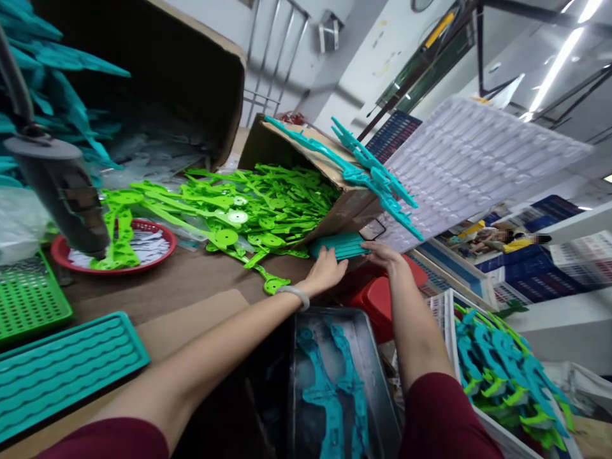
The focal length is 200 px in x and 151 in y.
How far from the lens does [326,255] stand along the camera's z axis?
1.464ft

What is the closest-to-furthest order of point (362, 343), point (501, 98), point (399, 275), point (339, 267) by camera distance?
point (339, 267) → point (399, 275) → point (362, 343) → point (501, 98)

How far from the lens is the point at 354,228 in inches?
25.68

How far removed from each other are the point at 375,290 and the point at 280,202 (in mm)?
694

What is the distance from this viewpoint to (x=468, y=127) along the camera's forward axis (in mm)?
513

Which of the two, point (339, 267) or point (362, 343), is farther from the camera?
point (362, 343)

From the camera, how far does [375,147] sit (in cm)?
179.6

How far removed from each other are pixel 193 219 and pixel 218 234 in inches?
2.97

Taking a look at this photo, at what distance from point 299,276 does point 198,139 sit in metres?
0.595

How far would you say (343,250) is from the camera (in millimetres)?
511

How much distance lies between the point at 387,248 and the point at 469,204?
287 mm

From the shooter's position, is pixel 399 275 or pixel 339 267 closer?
pixel 339 267

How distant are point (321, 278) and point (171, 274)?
10.79 inches

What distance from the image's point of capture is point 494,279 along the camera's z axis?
2.293m

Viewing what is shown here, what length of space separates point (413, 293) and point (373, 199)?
0.293 meters

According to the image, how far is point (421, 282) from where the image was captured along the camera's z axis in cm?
129.0

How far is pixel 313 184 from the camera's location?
2.045 feet

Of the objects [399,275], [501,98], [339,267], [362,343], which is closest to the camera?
[339,267]

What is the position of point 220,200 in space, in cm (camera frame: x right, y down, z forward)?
(-19.6, -8.9, 47.7)

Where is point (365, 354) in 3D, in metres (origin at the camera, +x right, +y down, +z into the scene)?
(0.195, 0.538, 0.633)

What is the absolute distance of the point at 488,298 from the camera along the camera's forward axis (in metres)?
1.673

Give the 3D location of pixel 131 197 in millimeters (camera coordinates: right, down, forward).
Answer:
(-323, -78, 391)
